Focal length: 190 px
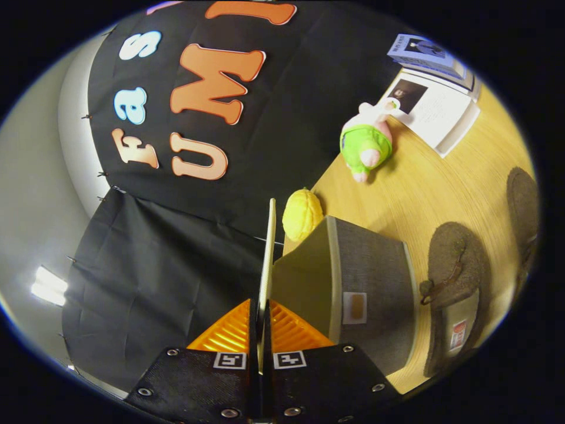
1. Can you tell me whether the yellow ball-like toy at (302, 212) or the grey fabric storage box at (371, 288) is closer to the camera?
grey fabric storage box
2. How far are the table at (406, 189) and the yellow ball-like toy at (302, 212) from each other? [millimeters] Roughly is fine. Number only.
311
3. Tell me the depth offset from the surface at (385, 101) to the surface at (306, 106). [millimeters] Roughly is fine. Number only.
295
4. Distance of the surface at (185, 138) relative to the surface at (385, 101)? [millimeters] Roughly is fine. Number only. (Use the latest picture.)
751
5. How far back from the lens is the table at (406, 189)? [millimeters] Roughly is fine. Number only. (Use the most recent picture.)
311
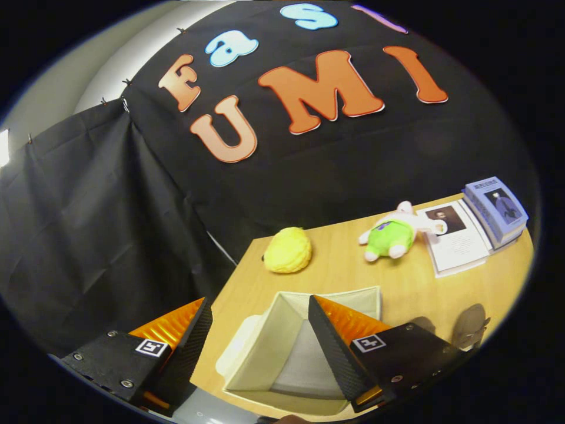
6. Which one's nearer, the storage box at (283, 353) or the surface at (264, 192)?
storage box at (283, 353)
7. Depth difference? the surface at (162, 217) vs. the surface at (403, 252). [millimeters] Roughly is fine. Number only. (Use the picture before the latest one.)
783
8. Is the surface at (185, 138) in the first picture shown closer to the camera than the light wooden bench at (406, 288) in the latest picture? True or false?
False.
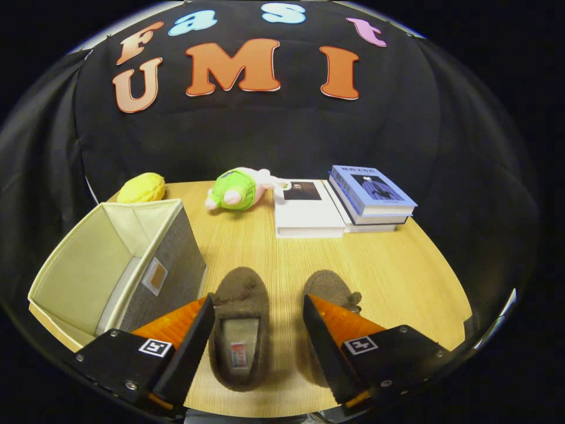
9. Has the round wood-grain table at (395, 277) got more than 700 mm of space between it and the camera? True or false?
False.
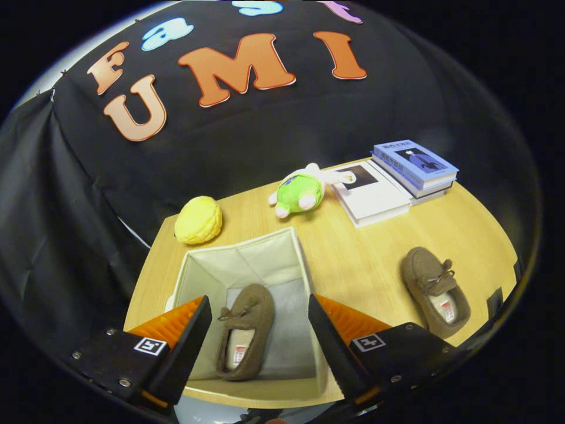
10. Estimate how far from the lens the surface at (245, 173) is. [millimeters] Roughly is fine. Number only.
738
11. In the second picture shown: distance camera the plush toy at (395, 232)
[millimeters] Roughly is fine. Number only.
394
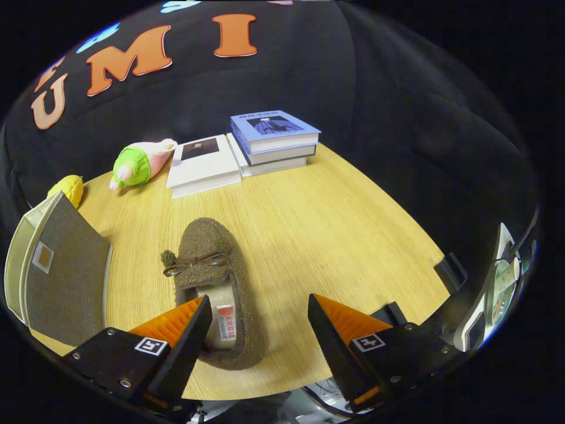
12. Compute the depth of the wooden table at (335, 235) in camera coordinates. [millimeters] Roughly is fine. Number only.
300
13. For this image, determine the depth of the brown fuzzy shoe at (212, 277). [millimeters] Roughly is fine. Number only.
172
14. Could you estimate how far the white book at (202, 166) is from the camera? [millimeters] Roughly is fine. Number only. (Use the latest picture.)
400
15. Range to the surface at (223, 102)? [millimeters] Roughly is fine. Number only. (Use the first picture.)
553
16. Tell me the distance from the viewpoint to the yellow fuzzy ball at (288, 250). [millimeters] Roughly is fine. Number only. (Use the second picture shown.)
547
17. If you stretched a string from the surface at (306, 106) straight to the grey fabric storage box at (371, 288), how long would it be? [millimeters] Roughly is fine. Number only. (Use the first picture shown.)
618
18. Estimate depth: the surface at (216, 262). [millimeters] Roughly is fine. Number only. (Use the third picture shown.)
349
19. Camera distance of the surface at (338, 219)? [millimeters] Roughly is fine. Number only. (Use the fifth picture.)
326
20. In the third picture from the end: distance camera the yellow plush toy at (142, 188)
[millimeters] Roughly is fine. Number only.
446
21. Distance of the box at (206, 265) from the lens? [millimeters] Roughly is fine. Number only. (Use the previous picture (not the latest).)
307
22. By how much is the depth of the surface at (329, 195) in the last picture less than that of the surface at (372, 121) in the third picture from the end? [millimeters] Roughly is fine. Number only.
268
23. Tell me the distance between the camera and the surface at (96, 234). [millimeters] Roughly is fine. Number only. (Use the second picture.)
546
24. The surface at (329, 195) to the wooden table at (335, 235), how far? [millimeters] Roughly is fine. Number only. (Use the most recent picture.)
112
